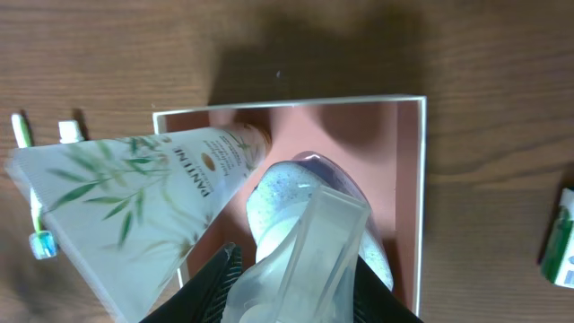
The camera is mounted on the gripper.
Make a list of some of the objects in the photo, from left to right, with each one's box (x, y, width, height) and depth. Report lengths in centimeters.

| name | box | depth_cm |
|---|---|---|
| white tube with leaves | [8, 124, 262, 198] | 12.4 |
| green toothbrush | [12, 114, 45, 145] | 37.5 |
| white box | [153, 95, 273, 221] | 27.9 |

